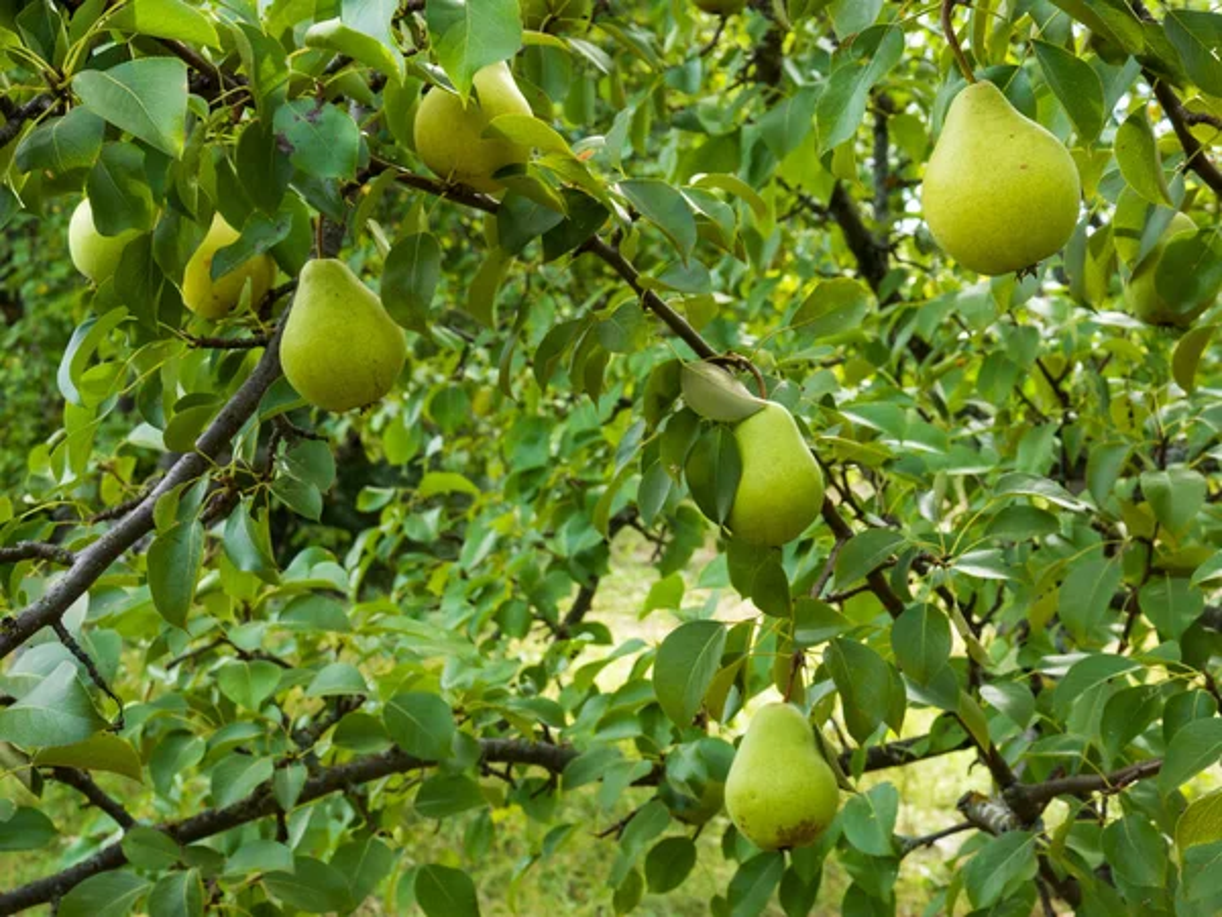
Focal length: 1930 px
Query: What's the actual width across the leaf at [141, 100] in cm?
Result: It measures about 3.7 cm.
Query: Would a 3 cm slot accommodate the pear at [998, 186] widthwise?
Result: No.
Query: The leaf at [141, 100] — depth in cm?
Result: Its depth is about 89.0 cm.
Query: From where this photo was taken, how far away is the pear at [998, 186] in cm?
Result: That's 99.4 cm.
